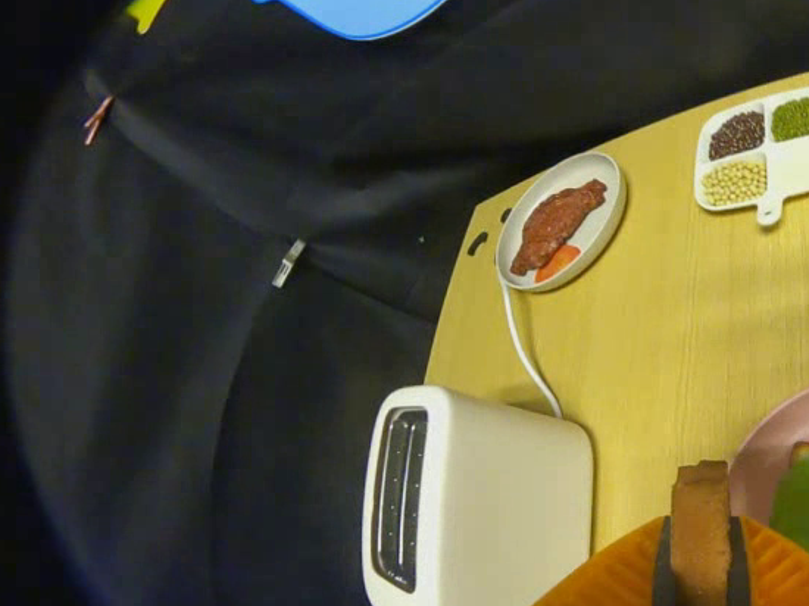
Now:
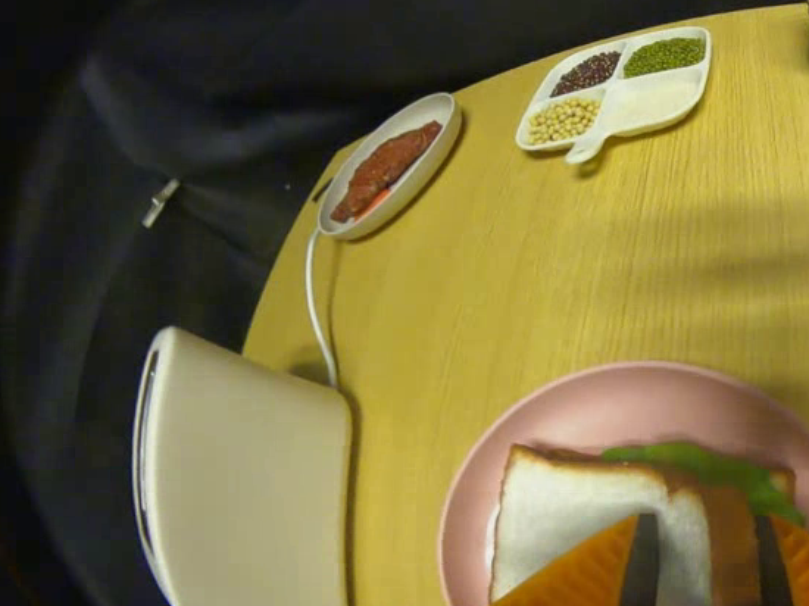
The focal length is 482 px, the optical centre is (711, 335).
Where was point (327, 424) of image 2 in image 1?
[573, 450]
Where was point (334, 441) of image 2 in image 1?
[581, 464]
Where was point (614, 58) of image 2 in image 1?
[757, 119]
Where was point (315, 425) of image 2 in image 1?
[563, 452]
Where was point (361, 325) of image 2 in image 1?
[575, 366]
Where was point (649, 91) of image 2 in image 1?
[805, 155]
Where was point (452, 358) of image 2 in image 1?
[686, 383]
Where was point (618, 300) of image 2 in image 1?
out of view
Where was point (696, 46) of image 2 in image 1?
out of view
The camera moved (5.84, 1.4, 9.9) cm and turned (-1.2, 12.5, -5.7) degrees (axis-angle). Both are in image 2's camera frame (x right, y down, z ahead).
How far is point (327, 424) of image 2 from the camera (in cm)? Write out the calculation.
Same point in image 1: (573, 450)
Lens distortion: too large to triangulate
Depth ≈ 23.5 cm
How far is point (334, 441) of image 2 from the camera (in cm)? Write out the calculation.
Same point in image 1: (581, 464)
Lens distortion: too large to triangulate
Depth ≈ 23.8 cm
